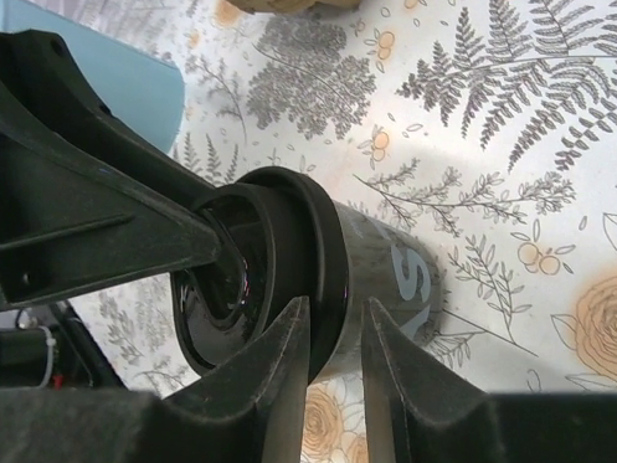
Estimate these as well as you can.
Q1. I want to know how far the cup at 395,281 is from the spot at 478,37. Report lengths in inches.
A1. roughly 5.4 inches

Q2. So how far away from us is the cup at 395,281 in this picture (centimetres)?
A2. roughly 18.8 centimetres

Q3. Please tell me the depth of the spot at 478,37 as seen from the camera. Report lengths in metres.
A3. roughly 0.240 metres

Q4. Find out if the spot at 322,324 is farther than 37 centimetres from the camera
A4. no

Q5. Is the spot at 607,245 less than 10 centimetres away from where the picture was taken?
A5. no

